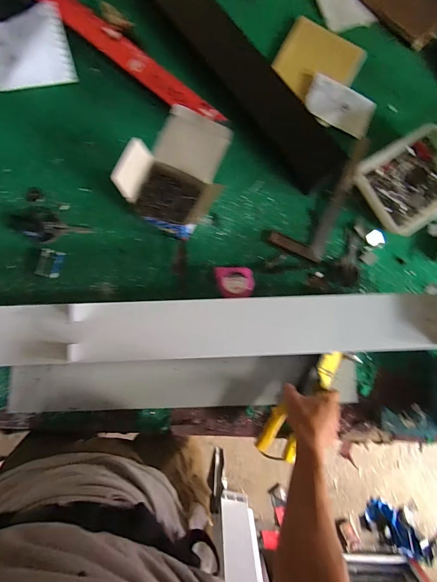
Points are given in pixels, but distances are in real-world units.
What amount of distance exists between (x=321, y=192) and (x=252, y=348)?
1.174 ft

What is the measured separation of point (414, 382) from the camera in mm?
676

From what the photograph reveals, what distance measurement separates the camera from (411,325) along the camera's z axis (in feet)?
1.925

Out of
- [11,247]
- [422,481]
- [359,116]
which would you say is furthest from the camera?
[422,481]

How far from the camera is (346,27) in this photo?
0.760 metres

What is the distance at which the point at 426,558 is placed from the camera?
123.7cm

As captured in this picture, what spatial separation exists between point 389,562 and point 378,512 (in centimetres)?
16.7

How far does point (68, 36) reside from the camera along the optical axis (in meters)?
0.651

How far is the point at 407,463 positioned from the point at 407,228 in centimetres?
112.7

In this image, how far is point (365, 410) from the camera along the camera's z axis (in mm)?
647

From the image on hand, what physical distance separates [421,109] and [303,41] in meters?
0.305

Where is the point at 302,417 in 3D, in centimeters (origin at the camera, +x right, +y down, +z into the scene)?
(14.0, 21.2, 54.3)

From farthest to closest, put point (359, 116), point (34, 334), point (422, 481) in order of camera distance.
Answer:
point (422, 481), point (359, 116), point (34, 334)

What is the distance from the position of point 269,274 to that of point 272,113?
0.334 metres

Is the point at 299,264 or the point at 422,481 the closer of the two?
the point at 299,264

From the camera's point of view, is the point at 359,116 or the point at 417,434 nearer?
the point at 417,434

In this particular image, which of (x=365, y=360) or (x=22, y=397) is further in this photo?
(x=365, y=360)

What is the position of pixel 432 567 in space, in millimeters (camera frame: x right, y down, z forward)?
(816, 1057, 1239)

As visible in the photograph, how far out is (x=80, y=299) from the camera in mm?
633

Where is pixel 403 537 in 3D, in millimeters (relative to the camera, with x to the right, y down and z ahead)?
(709, 942, 1242)

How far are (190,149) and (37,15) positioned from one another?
1.386 feet

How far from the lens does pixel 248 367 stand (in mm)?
640

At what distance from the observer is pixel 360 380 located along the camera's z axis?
0.658 m
